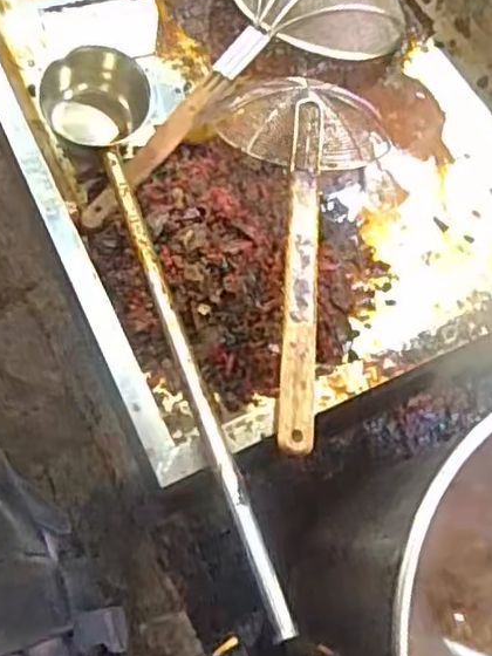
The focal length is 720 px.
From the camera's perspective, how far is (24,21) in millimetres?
1062

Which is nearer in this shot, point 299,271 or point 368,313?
point 299,271

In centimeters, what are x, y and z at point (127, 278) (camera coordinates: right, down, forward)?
(-15.6, -6.7, 91.7)

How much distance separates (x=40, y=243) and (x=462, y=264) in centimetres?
89.9

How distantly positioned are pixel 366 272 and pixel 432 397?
0.292 m

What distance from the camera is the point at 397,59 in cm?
111.1

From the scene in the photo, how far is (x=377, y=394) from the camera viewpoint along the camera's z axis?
46.91 inches

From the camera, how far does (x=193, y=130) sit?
3.258 feet

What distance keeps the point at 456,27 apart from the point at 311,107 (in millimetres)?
410

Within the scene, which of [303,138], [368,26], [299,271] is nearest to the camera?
[299,271]

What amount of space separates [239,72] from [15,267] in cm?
76.5

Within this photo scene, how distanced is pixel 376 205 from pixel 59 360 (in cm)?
78.9

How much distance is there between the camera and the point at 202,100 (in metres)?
1.017

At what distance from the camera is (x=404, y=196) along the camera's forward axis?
1039 millimetres

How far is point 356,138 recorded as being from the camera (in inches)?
36.06

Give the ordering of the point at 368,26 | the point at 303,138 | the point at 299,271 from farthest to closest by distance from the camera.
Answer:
1. the point at 368,26
2. the point at 303,138
3. the point at 299,271

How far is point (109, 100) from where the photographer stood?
0.992 meters

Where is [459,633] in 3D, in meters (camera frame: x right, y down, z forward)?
(0.228, 0.329, 0.871)

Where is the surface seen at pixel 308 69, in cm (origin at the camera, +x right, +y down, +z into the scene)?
(9.6, -40.1, 108.8)

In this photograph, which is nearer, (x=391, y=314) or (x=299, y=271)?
(x=299, y=271)

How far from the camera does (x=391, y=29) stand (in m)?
1.074

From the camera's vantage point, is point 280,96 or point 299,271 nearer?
point 299,271

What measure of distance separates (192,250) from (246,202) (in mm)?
108
